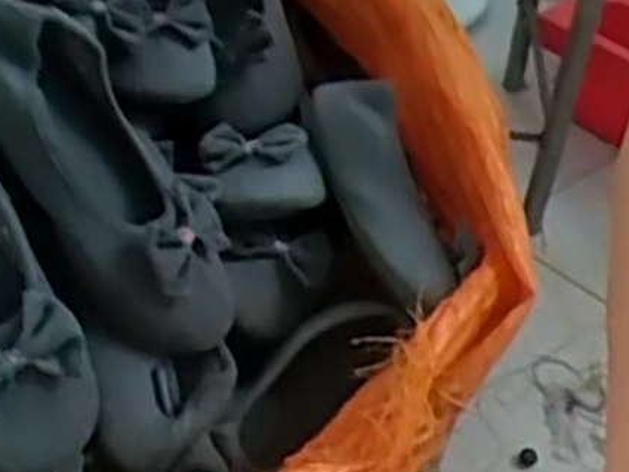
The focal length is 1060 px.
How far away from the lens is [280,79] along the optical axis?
85.7 centimetres

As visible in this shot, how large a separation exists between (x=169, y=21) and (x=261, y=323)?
0.832 ft

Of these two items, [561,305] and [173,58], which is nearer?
[173,58]

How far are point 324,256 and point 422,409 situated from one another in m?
0.218

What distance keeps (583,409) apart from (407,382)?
516 mm

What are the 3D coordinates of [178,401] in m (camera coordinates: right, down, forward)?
(-0.083, 0.101, 0.647)

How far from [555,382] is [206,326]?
0.509 m

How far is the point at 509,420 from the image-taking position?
100.5 cm

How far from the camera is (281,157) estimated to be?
0.755 metres

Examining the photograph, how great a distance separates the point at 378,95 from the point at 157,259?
0.825 feet

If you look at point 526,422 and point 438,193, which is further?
point 526,422

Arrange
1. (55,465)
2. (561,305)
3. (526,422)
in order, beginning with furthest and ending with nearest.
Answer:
(561,305), (526,422), (55,465)

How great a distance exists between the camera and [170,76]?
31.80 inches

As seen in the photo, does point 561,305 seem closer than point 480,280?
No

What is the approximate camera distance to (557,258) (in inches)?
49.02

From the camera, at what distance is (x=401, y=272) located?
26.94 inches

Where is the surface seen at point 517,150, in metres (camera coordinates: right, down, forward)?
(0.241, -0.102, 1.252)

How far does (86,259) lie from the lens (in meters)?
0.610

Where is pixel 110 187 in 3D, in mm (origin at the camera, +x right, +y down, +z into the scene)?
(-120, -29, 627)

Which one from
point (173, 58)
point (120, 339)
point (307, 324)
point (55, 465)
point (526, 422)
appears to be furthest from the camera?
point (526, 422)

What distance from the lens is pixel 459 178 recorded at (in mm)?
794

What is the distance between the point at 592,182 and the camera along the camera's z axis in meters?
1.322

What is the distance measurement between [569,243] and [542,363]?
0.263 metres
